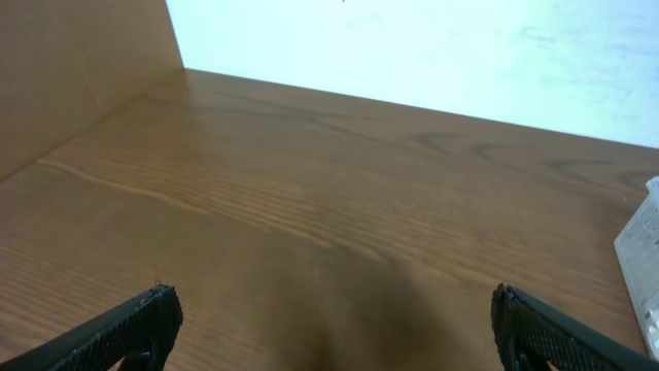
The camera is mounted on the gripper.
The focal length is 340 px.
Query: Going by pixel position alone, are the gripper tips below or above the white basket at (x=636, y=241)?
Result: below
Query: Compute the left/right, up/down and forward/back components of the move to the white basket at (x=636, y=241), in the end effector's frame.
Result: 0.315 m to the right / 0.130 m down / 0.212 m forward
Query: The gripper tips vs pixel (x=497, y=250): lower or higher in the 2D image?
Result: lower
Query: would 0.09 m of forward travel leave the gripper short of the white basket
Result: yep
